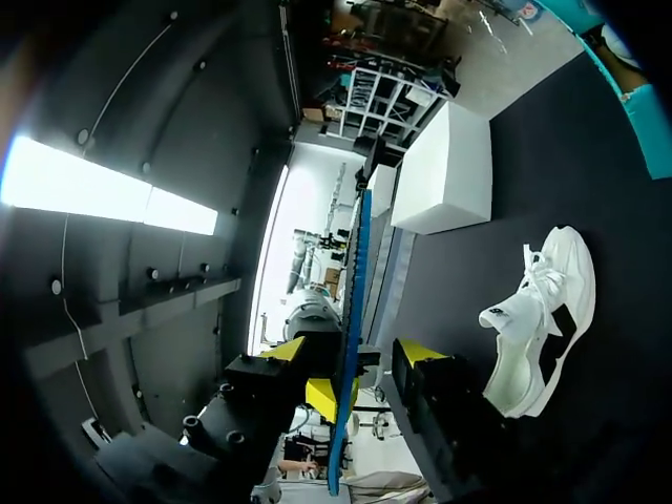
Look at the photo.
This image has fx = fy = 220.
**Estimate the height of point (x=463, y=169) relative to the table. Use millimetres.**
95 millimeters

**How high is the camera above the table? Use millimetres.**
347 millimeters

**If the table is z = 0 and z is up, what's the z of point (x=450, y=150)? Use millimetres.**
133 millimeters

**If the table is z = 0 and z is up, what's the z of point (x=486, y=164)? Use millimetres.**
20 millimeters

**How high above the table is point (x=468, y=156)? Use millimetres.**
80 millimeters

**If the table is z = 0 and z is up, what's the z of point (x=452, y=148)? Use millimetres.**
126 millimeters

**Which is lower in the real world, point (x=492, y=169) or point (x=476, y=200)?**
Point (x=492, y=169)

